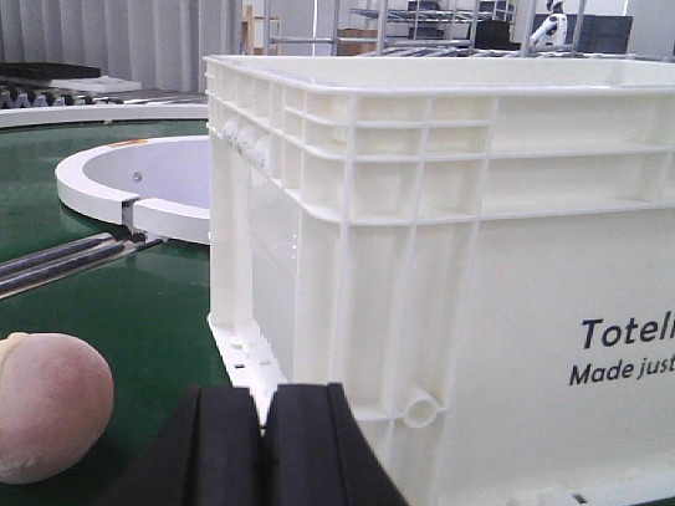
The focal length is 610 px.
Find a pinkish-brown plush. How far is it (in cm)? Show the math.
Location: (36, 407)
Opposite edges: (36, 333), (36, 481)
Span in the image = 481 - 333 = 148 px
Real span: about 7.9 cm
Distance = focal length * real span / span in the image = 610 * 7.9 / 148 = 32.6 cm
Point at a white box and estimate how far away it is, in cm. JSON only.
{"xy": [464, 311], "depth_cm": 25.7}
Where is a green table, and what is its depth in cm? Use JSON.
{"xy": [127, 325], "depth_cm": 53.2}
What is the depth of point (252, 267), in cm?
43.7
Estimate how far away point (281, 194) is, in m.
0.322
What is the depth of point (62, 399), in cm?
32.4
